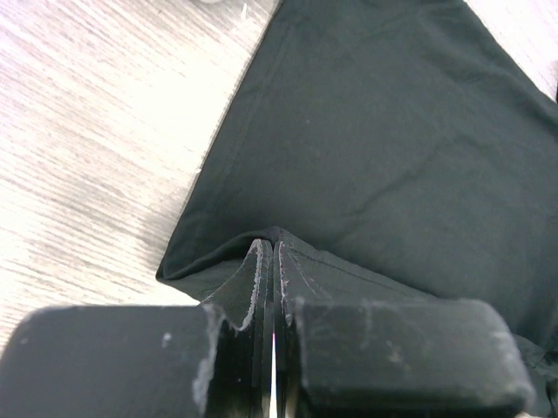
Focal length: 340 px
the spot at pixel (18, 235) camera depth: 18.4 cm
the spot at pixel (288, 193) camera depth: 26.3 cm
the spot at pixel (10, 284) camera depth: 18.3 cm
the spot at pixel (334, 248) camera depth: 28.4 cm
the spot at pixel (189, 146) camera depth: 22.7 cm
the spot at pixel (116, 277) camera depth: 20.8 cm
